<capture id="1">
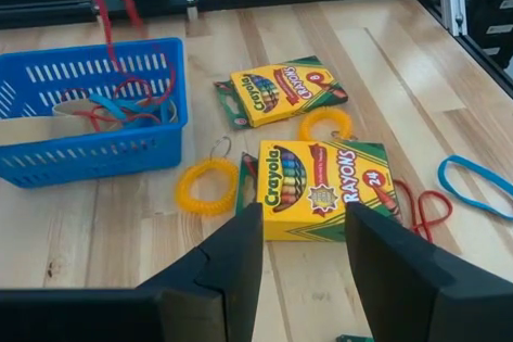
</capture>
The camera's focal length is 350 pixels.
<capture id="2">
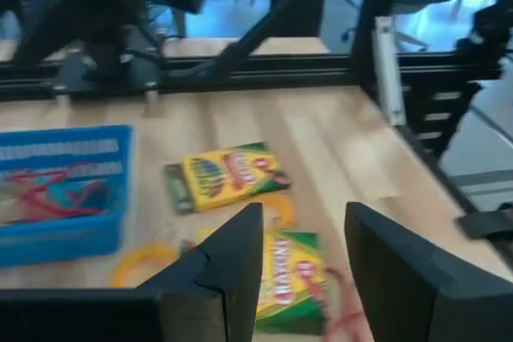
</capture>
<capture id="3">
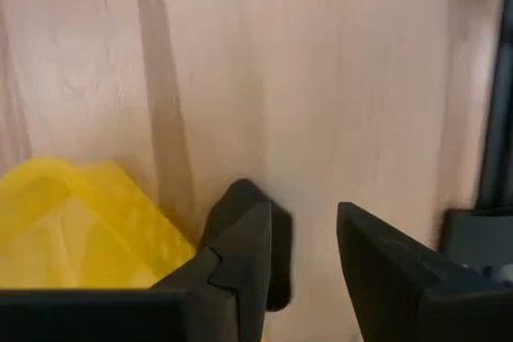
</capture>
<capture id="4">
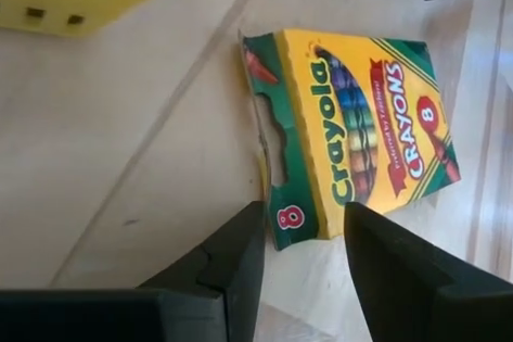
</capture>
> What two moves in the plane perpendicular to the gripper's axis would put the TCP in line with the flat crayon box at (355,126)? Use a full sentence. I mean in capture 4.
The planar move that aligns the end effector with the flat crayon box at (355,126) is 1.8 cm to the right and 2.3 cm up.
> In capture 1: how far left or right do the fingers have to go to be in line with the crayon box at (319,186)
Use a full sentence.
The side offset from the fingertips to the crayon box at (319,186) works out to 2.0 cm to the right.
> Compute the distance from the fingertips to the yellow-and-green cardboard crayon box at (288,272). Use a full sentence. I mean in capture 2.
The gap between the jaw tips and the yellow-and-green cardboard crayon box at (288,272) is about 16.3 cm.
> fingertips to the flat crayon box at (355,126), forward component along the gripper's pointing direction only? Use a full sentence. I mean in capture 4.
Moving straight along its axis, the tool tip reaches the level of the flat crayon box at (355,126) after 2.3 cm.
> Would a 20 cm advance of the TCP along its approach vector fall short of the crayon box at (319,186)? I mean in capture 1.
No.
